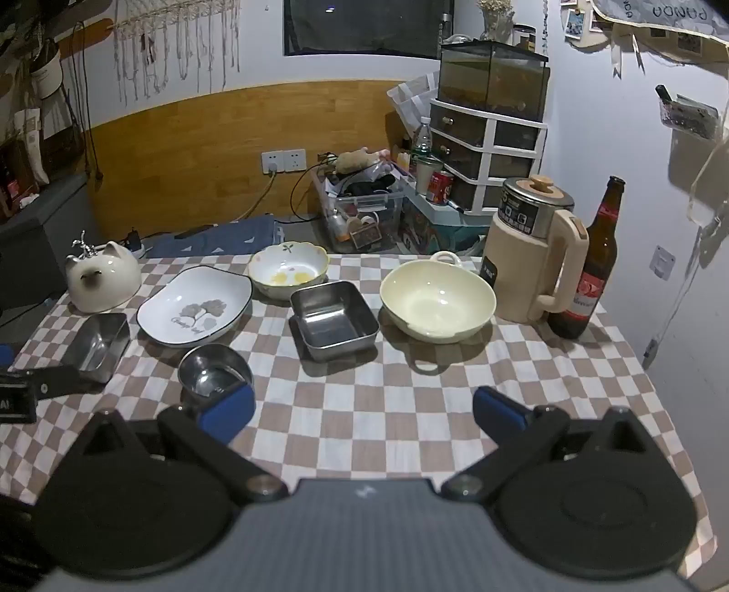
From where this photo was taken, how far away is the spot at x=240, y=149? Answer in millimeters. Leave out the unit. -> 1113
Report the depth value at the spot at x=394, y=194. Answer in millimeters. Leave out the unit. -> 973
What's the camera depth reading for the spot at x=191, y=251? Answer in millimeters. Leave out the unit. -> 1028
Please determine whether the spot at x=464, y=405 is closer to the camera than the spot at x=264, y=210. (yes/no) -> Yes.
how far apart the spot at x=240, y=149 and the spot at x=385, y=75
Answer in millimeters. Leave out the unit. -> 619
